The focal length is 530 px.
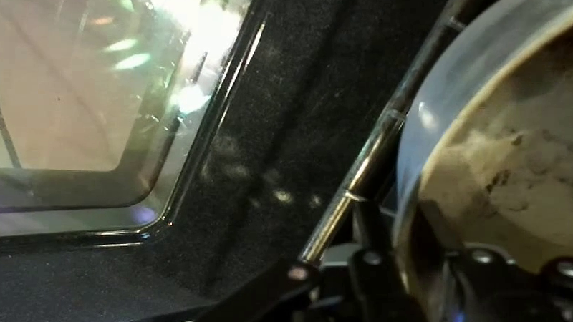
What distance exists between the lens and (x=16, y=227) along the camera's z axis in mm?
317

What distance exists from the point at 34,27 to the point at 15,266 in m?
0.138

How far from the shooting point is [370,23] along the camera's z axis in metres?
0.357

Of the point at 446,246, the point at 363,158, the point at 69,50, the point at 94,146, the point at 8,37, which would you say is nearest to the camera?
the point at 446,246

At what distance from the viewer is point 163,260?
15.12 inches

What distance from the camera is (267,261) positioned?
46.3 centimetres

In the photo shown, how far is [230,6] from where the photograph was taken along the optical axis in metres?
0.315

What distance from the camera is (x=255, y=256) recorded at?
1.468 ft

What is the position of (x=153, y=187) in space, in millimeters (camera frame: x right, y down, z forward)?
(-93, 19, 373)

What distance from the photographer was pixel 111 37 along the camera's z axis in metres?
0.319

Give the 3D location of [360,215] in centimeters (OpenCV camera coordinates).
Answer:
(2.3, 1.7, 15.9)

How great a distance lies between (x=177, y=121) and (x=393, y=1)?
0.167 m

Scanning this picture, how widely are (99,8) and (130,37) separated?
27 mm

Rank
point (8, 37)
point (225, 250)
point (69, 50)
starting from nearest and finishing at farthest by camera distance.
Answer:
point (8, 37) < point (69, 50) < point (225, 250)

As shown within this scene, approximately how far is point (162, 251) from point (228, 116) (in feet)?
0.375

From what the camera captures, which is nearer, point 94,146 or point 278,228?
point 94,146

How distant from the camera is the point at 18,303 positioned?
33.0 cm

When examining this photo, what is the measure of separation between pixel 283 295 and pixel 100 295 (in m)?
0.296

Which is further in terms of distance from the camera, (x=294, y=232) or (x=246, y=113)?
(x=294, y=232)

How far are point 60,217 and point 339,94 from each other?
20.7 cm

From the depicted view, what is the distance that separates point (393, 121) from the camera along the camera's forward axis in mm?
200

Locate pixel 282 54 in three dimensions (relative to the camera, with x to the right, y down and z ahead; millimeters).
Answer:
(-2, -67, 331)

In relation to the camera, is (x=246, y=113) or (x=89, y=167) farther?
(x=89, y=167)
